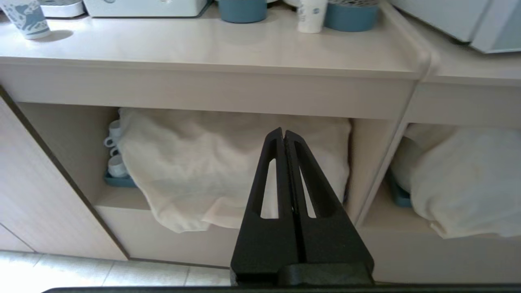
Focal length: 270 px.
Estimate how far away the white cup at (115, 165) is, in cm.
88.4
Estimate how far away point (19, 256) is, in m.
1.12
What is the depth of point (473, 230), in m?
0.75
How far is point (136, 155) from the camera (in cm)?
80.4
